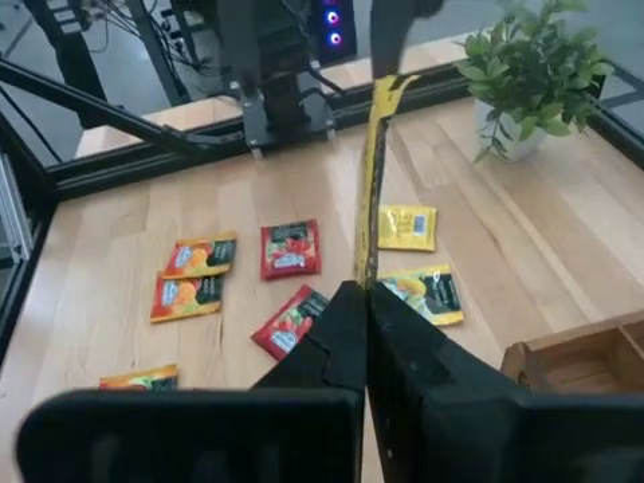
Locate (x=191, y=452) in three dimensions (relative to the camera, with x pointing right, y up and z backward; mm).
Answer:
(-11, -17, -35)

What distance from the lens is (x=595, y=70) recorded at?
0.434 metres

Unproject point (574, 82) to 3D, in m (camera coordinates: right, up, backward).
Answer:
(0.253, 0.159, -0.432)

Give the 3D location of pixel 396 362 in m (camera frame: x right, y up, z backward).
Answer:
(0.012, -0.020, -0.073)

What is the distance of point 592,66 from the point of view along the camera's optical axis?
1.417 feet

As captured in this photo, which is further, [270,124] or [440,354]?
[270,124]

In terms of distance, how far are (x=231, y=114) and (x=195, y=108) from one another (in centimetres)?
8.0

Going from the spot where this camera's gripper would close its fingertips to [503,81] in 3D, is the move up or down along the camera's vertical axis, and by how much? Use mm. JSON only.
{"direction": "up", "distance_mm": 183}

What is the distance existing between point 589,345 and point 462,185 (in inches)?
9.24

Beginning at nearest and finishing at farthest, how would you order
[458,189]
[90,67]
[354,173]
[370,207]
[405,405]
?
[405,405]
[370,207]
[458,189]
[354,173]
[90,67]

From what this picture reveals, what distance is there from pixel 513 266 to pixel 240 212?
1.032 feet

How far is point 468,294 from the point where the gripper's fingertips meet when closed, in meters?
0.325

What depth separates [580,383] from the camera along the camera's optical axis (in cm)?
33.0

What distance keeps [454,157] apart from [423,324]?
49.3 centimetres

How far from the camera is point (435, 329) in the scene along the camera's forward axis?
8.4 cm

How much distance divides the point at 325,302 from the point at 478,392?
364 millimetres

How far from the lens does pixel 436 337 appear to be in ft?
0.262

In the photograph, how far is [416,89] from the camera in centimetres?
64.0

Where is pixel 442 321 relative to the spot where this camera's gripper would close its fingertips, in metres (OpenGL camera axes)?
(0.097, -0.053, -0.280)

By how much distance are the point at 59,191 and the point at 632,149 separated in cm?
73.0

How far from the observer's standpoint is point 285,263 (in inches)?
18.20

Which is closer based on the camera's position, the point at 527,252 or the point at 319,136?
the point at 527,252

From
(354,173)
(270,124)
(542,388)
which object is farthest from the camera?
(270,124)

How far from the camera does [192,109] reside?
73.4 centimetres

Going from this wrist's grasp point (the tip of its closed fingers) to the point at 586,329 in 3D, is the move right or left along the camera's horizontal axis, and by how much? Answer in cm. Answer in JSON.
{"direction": "right", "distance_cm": 18.2}

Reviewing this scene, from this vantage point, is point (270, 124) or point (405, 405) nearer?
point (405, 405)

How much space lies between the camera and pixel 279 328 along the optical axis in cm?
41.0
